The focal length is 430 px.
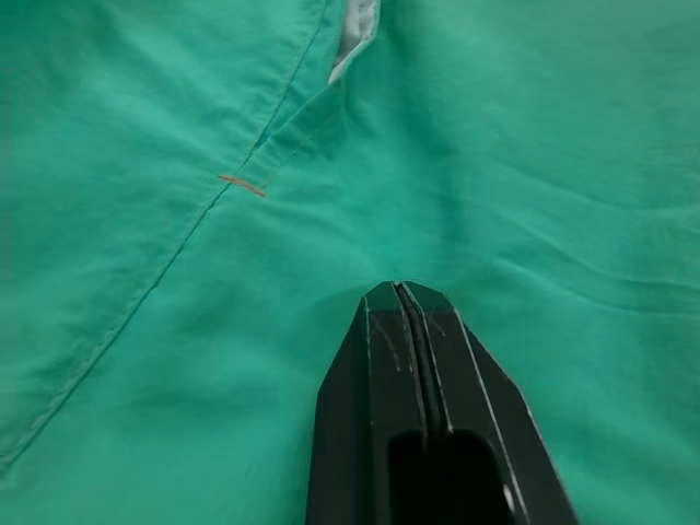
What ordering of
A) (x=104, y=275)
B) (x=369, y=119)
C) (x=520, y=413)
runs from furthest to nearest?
(x=369, y=119)
(x=104, y=275)
(x=520, y=413)

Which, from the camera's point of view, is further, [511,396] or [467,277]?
[467,277]

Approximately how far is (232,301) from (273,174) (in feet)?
0.106

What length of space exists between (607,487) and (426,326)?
0.165 ft

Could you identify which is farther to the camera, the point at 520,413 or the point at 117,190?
the point at 117,190

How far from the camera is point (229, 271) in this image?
0.092m

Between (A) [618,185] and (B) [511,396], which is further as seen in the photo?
(A) [618,185]

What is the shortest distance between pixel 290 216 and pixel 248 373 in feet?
0.120

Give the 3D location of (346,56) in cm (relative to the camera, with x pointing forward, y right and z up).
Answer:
(12.1, -0.1, 5.8)

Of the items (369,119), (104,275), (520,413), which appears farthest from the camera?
(369,119)

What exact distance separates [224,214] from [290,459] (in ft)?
0.172

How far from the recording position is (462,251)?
10.3cm

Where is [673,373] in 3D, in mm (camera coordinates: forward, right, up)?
(90, 69, -24)

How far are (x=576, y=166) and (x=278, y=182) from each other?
8.1cm

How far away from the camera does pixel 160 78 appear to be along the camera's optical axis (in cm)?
10.7

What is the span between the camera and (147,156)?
9.7 centimetres

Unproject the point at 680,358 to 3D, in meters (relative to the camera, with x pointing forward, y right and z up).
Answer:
(0.091, 0.071, -0.021)

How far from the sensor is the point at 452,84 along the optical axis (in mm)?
120

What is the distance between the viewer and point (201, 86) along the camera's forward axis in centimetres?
10.9

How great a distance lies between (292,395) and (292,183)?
49mm

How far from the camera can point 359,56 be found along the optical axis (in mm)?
120

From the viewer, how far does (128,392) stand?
0.078m

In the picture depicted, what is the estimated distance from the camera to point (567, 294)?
99 millimetres
